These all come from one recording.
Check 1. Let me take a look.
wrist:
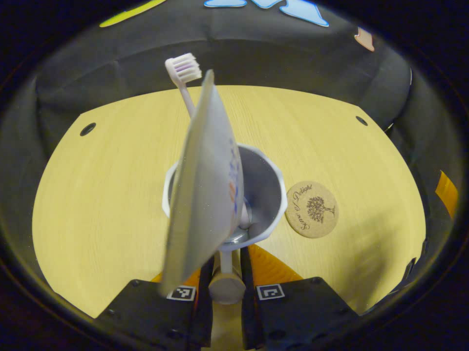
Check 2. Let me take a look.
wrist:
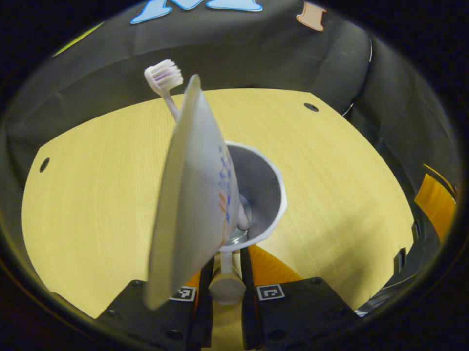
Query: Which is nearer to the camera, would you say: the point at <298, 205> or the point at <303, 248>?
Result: the point at <303, 248>
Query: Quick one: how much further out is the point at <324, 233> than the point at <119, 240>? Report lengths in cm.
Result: ~4.9 cm
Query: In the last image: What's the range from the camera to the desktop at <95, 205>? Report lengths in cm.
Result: ~18.6 cm
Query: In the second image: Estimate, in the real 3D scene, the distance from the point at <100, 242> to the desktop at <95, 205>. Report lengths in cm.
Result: ~7.7 cm
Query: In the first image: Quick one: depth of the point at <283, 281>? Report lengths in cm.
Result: ~7.1 cm
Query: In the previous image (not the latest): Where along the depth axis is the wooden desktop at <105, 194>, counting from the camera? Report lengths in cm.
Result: ~18.7 cm
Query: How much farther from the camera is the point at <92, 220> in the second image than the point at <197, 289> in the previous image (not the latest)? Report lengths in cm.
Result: 10.1 cm
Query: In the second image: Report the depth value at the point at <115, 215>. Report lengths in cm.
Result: ~18.9 cm
